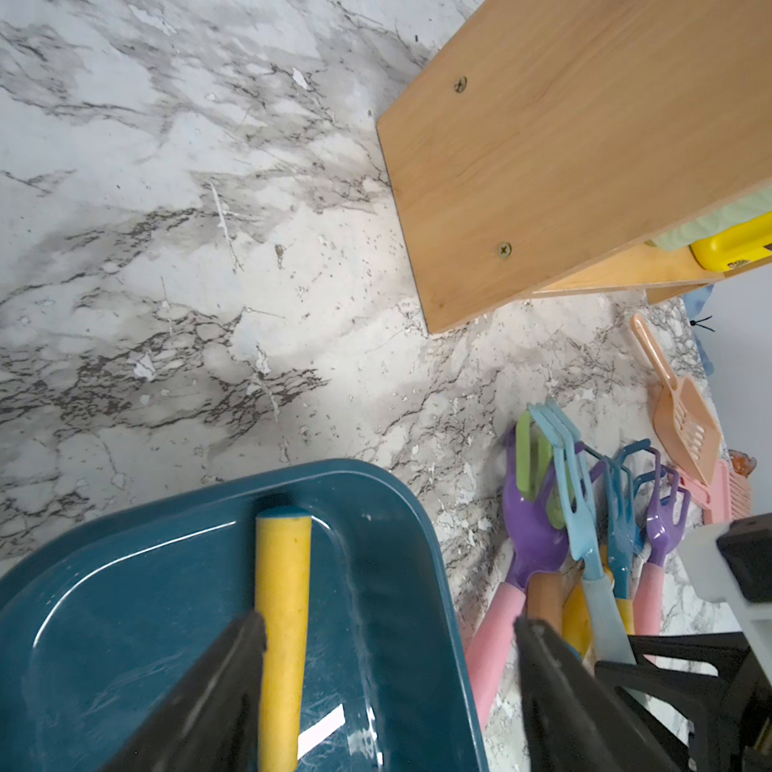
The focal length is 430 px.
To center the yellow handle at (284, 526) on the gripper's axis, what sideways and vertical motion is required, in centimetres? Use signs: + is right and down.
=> [-4.5, 4.9]
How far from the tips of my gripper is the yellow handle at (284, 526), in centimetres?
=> 10.8
